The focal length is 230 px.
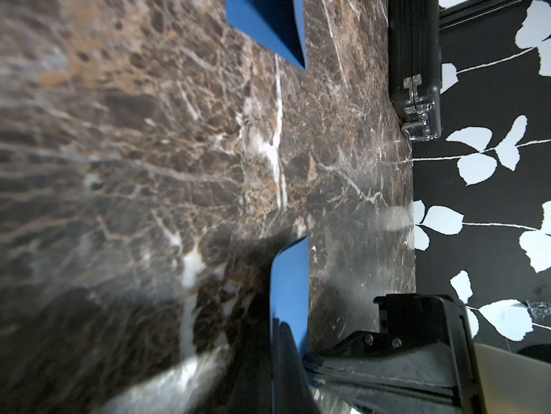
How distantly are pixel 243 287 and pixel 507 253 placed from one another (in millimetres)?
788

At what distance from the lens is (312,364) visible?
10.7 centimetres

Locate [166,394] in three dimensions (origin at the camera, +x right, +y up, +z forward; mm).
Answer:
(-31, -49, 66)

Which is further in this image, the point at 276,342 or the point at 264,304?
the point at 264,304

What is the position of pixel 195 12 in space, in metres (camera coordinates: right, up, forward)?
(-0.026, 0.058, 0.073)

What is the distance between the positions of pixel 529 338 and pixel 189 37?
3.004 ft

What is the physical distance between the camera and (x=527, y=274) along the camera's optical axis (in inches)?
22.66

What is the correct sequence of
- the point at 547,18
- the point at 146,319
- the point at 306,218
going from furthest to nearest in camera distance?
the point at 547,18
the point at 306,218
the point at 146,319

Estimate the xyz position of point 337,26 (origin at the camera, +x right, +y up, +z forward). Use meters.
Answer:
(0.047, 0.129, 0.174)

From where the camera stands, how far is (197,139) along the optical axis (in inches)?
2.90

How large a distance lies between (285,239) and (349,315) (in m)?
0.118

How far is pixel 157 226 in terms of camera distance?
0.209 feet

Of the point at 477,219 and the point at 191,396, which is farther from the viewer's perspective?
the point at 477,219

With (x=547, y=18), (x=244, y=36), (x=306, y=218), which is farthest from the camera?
(x=547, y=18)

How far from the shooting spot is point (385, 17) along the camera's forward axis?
331mm

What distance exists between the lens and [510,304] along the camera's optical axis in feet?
1.977

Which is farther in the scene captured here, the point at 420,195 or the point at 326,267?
the point at 420,195

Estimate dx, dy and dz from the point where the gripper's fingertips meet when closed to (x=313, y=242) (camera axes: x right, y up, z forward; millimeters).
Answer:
(23, 28, 43)

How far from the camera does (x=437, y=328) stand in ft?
0.429

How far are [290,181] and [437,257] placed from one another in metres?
0.745

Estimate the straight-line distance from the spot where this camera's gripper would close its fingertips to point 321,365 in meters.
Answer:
0.030

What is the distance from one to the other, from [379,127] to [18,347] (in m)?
0.327

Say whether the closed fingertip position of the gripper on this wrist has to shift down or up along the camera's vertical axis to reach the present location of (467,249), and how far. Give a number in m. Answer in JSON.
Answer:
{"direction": "down", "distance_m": 0.060}

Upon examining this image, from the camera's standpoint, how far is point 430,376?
0.109m

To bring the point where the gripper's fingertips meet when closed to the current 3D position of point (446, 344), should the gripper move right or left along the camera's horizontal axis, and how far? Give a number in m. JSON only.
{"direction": "right", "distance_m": 0.088}

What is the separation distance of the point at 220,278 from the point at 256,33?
0.094 metres

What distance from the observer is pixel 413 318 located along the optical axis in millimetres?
151
